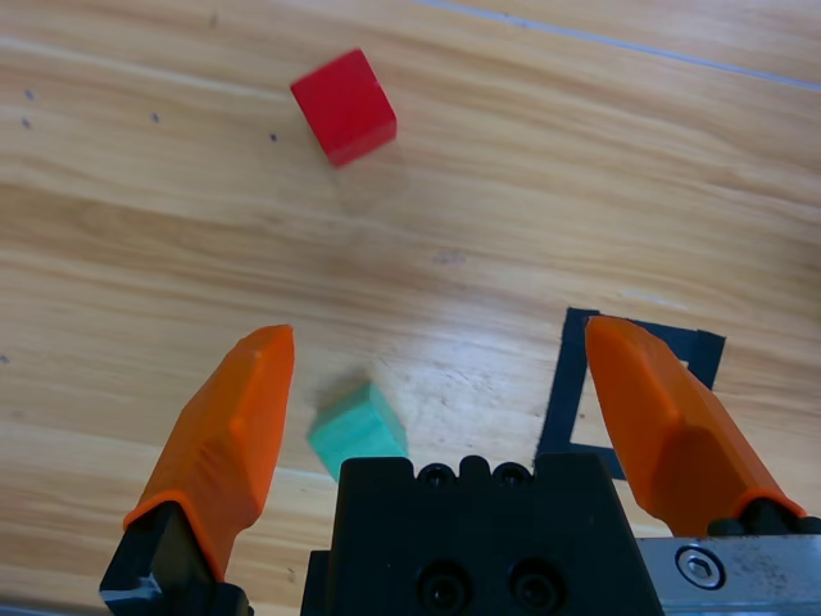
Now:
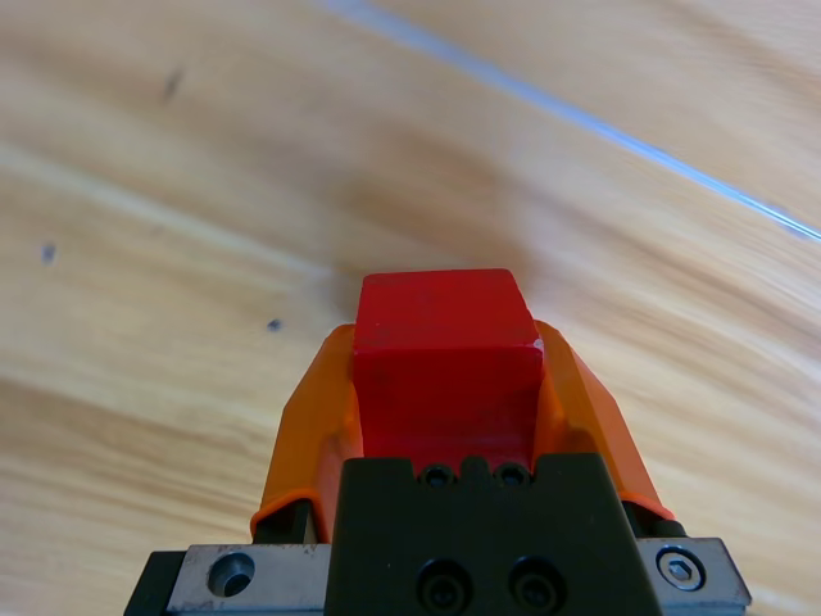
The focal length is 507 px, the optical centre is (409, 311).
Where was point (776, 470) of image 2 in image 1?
[602, 181]
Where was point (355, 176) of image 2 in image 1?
[302, 44]
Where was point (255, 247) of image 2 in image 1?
[259, 92]
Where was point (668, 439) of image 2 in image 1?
[522, 170]
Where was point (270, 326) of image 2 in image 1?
[271, 138]
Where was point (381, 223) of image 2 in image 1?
[319, 66]
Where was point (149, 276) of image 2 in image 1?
[206, 121]
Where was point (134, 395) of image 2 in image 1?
[198, 204]
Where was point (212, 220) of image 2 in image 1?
[236, 81]
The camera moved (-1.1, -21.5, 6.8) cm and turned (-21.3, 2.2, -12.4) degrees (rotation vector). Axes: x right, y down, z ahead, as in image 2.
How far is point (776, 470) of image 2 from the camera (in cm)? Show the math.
In image 1: (602, 181)
Lens distortion: small
Without the rotation = (602, 181) rotated by (21.3, -2.2, 12.4) degrees = (660, 8)
Disparity in y = 8 - 470 = -462 px
Pixels from centre = 8 - 311 = -303 px
Depth = (focal length * move down - pixels from centre * move ahead) / disparity = (507 * (-21.5) - (-303) * 6.8) / (-462) = (-10900.5 - (-2060.4)) / (-462) = -8840.1 / (-462) = 19.1 cm
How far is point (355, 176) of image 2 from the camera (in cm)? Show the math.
In image 1: (302, 44)
Lens distortion: small
Without the rotation = (302, 44) rotated by (21.3, -2.2, 12.4) degrees = (347, -306)
Disparity in y = -306 - 176 = -482 px
Pixels from centre = -306 - 311 = -617 px
Depth = (focal length * move down - pixels from centre * move ahead) / disparity = (507 * (-21.5) - (-617) * 6.8) / (-482) = (-10900.5 - (-4195.6)) / (-482) = -6704.9 / (-482) = 13.9 cm
